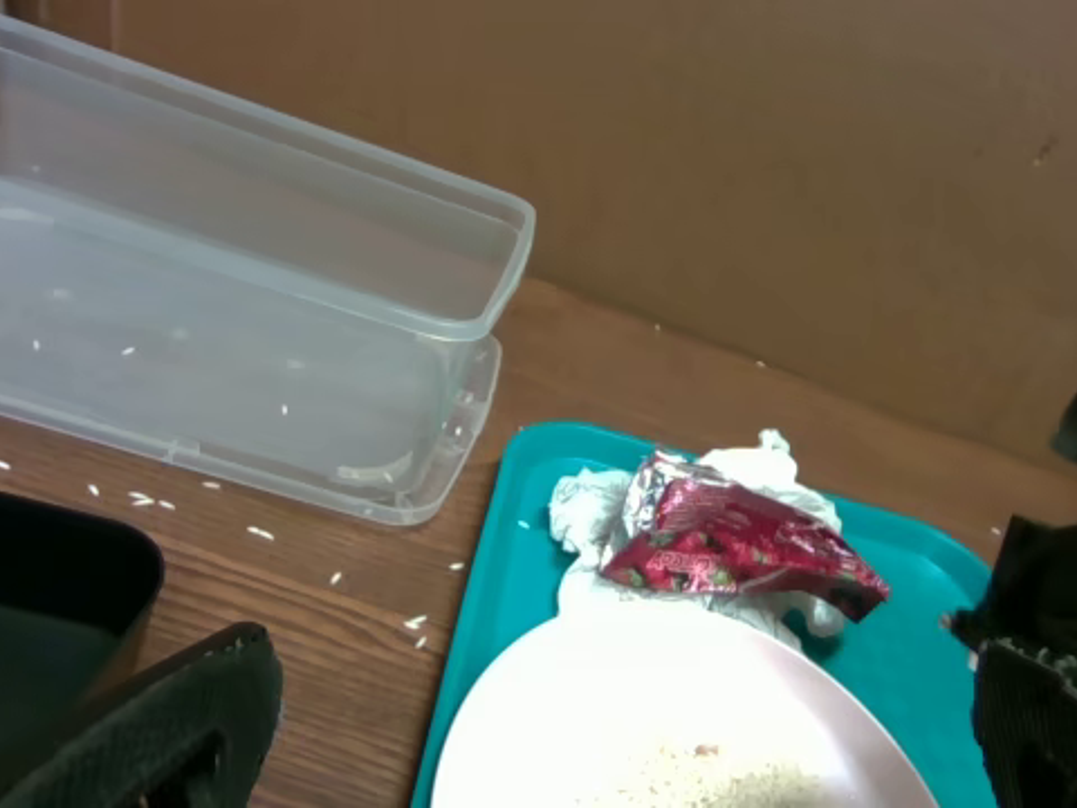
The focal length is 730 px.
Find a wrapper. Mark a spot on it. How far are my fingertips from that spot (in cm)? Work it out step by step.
Where the fingertips would meet: pixel (624, 664), depth ≈ 9.5 cm
Wrapper: pixel (714, 539), depth ≈ 33.6 cm
Forward = object depth − fingertip depth = 33.6 − 9.5 = 24.1 cm
Right of the fingertips ≈ 3.9 cm
Down from the fingertips ≈ 2.8 cm
Distance = √(forward² + right² + down²) = √(24.1² + 3.9² + 2.8²) = 24.6 cm
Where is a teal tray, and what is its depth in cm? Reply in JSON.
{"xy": [894, 660], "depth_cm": 36.2}
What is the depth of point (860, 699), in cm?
33.3
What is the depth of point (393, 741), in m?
0.245
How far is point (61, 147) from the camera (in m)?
0.404
